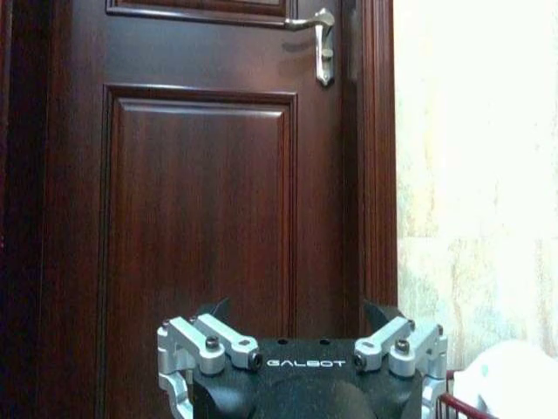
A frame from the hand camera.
### Quick one: depth of point [112, 26]? Use centimeters. A rough figure will do. Format: JSON
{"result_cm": 66}

### what's the real distance point [47, 188] to point [49, 396]
Use centimeters. A rough figure will do. Format: JSON
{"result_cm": 34}

### In this image, is point [47, 188] over 40 centimeters away from the camera? Format: JSON
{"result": true}

### Find the distance between point [108, 217] and the camera. Use centimeters. A rough figure will do. Format: JSON
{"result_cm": 64}

### Quick one: depth of point [49, 396]? Use centimeters. A rough figure will do. Format: JSON
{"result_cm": 60}

### What's the depth of point [147, 230] in this frame? Use centimeters. A rough figure will do. Format: JSON
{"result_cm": 65}

